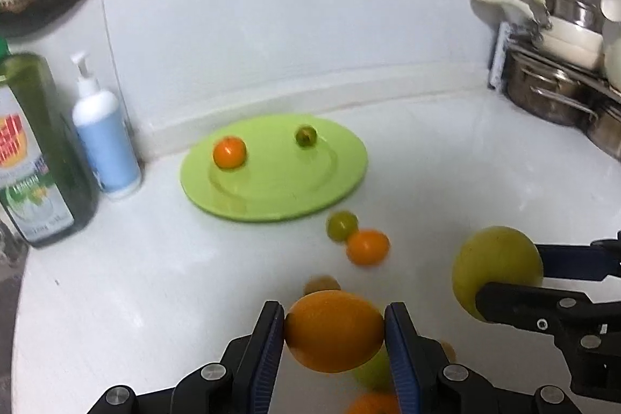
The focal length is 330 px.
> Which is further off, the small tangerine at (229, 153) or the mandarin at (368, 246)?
small tangerine
